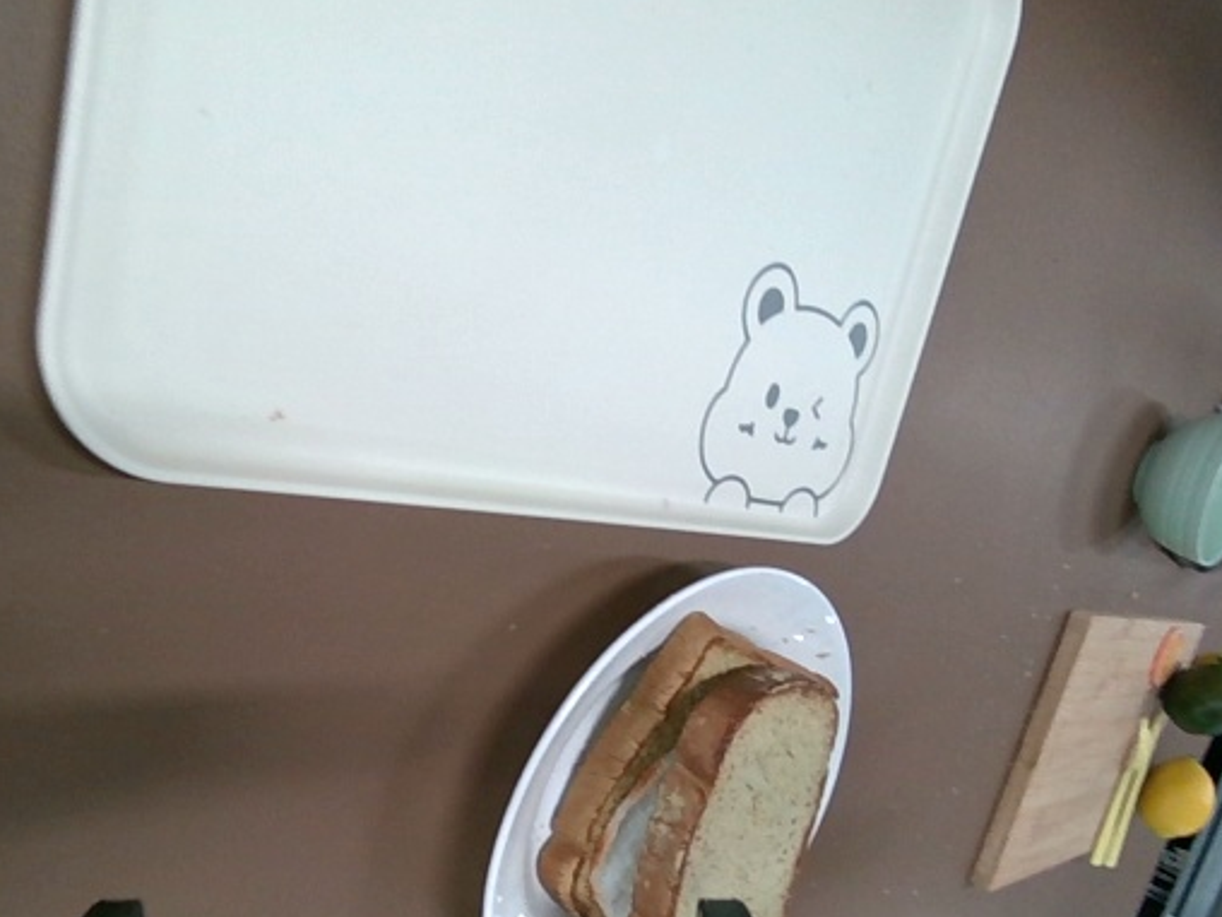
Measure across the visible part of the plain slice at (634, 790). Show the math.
Real size ~ 13.1 cm
Edges: (558, 901), (742, 636)
Size in pixels = sqrt((742 - 558)**2 + (901 - 636)**2) = 323 px
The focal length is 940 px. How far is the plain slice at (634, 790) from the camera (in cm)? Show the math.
Depth = focal length * real size / size in pixels = 940 * 13.1 / 323 = 38.1 cm
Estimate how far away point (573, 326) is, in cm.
31.8
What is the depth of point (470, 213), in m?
0.279
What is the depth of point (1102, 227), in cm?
54.3
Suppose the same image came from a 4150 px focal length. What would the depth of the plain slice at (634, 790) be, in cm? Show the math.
Depth = focal length * real size / size in pixels = 4150 * 13.1 / 323 = 168.3 cm
